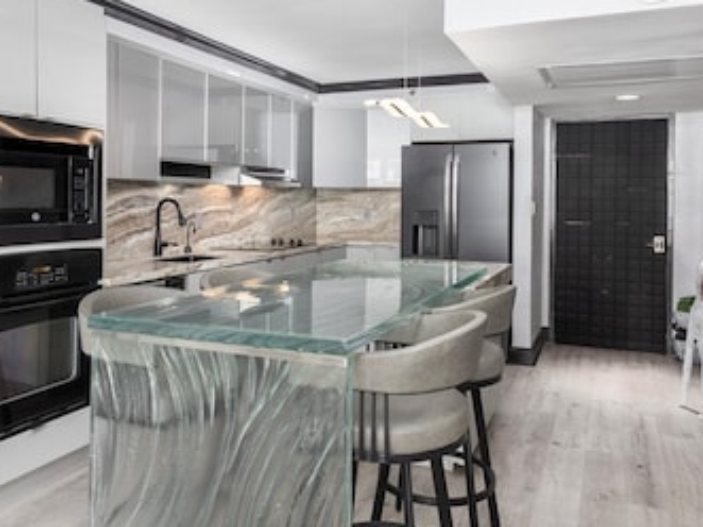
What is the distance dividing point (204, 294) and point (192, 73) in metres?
2.35

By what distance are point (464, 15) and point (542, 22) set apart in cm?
32

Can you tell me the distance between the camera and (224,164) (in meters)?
4.50

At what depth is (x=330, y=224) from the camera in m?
6.35

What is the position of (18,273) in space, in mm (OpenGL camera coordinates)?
(-1415, -32, -2763)

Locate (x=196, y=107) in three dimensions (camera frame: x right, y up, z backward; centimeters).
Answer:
(-103, 104, -421)

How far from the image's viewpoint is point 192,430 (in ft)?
5.91

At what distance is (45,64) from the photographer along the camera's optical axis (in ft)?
9.44

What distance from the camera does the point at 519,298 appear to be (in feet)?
16.9

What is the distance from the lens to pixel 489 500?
2535mm

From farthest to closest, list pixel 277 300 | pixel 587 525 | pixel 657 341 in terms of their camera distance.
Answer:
pixel 657 341
pixel 587 525
pixel 277 300

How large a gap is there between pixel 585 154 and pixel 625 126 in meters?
0.41

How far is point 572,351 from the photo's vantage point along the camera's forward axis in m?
5.74

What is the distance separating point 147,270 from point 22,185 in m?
1.01

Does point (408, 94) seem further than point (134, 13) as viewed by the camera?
Yes

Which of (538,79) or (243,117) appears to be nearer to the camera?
(538,79)

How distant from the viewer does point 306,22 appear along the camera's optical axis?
153 inches

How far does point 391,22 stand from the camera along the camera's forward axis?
3837 mm

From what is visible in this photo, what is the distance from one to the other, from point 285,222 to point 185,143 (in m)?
1.96

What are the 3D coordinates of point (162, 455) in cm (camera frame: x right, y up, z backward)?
(-52, -52, -184)

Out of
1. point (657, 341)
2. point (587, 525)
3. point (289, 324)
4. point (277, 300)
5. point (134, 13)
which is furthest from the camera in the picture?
point (657, 341)

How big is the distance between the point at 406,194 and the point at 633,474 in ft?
9.63
